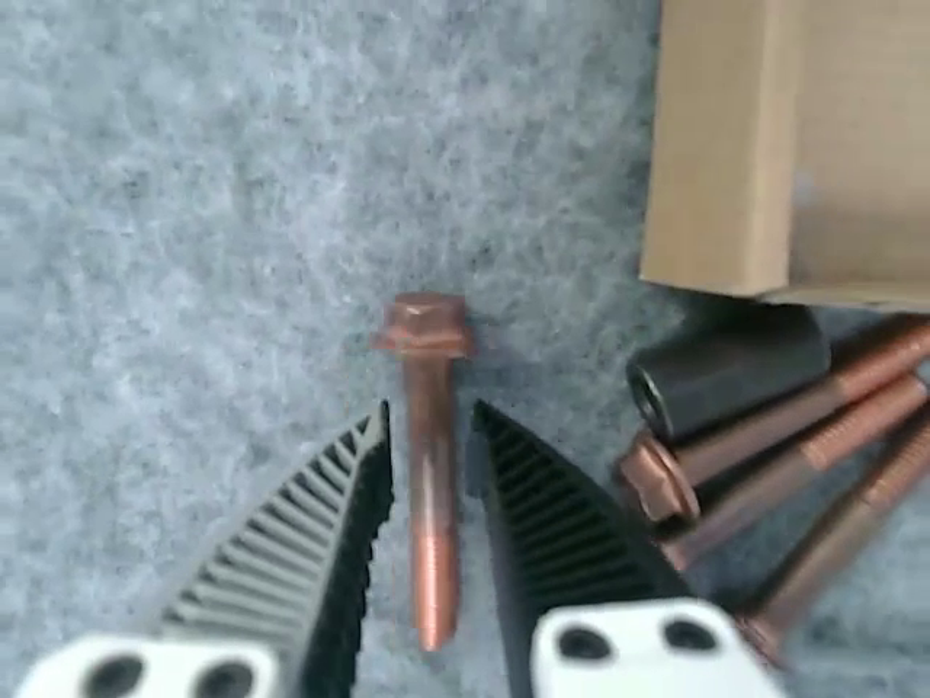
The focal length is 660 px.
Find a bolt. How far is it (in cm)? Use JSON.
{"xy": [425, 502], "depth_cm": 13.2}
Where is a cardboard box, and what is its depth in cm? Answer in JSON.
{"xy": [725, 146], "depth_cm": 10.4}
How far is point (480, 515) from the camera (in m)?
0.14
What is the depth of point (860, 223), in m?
0.14
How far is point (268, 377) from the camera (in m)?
0.14
